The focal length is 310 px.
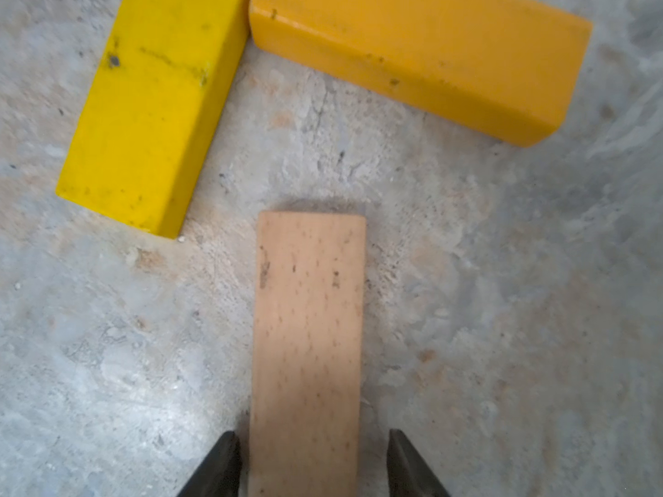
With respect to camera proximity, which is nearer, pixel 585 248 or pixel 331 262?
pixel 331 262

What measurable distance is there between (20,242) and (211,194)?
2.44 inches

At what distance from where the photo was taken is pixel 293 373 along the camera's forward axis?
80 millimetres

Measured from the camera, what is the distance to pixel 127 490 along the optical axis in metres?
0.089

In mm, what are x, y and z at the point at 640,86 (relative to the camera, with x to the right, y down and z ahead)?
(104, -51, 116)

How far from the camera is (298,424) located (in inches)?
3.14

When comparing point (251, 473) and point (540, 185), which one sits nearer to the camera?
point (251, 473)

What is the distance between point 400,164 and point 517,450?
0.098 m

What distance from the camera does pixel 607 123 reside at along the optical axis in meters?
0.114

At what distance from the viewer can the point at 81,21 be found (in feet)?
0.315

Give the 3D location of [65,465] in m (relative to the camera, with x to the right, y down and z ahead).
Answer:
(-0.085, 0.065, 0.088)

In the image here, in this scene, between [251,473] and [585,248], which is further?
[585,248]

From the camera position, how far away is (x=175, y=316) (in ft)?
0.306

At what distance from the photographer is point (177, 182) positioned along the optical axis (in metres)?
0.083

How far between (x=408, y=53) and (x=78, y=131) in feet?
0.302

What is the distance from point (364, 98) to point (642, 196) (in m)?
0.099

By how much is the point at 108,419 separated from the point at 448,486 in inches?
4.45

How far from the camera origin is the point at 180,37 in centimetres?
8.4

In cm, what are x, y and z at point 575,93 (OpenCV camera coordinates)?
(8.1, -4.8, 11.3)

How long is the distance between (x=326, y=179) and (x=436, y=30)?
48 millimetres

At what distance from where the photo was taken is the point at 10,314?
0.089 m
